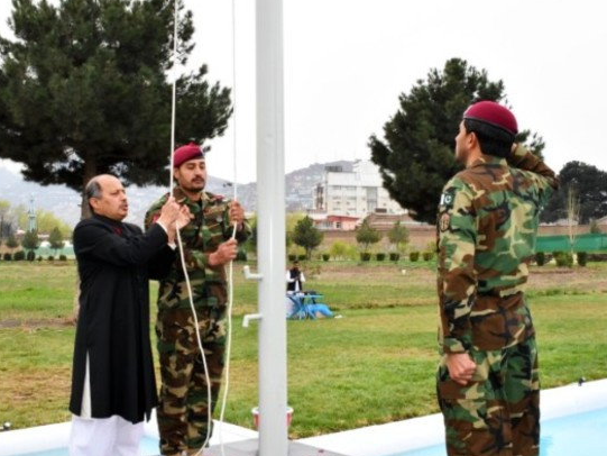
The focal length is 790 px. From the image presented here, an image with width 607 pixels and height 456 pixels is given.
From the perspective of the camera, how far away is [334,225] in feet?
103

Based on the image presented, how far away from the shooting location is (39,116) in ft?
36.7

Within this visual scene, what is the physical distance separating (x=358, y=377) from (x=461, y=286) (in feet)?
18.0

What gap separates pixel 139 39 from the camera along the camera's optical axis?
11.9 metres

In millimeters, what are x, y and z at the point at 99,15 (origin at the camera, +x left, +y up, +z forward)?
(3119, 3248, 12012)

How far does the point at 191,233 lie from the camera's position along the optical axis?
3168 mm

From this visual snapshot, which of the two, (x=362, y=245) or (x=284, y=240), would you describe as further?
(x=362, y=245)

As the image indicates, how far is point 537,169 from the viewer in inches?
101

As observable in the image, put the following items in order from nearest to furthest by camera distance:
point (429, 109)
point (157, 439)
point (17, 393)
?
1. point (157, 439)
2. point (17, 393)
3. point (429, 109)

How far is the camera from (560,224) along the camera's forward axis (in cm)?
2576

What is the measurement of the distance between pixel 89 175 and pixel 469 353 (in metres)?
10.5

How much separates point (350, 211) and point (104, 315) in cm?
4679

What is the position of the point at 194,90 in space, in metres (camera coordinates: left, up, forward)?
(1.71, 2.16, 12.40)

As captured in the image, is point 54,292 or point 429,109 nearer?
point 54,292

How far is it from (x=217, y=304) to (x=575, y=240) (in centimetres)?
2014

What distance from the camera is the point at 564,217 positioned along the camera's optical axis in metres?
30.0

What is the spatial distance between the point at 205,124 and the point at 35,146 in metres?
2.58

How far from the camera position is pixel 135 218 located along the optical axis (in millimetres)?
3877

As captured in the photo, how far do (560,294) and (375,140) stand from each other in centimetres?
614

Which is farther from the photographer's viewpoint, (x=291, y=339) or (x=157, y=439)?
(x=291, y=339)

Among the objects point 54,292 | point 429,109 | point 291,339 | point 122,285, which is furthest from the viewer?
point 429,109

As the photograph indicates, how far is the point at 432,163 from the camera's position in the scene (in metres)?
18.8

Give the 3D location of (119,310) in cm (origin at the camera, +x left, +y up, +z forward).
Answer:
(64, -28, 272)
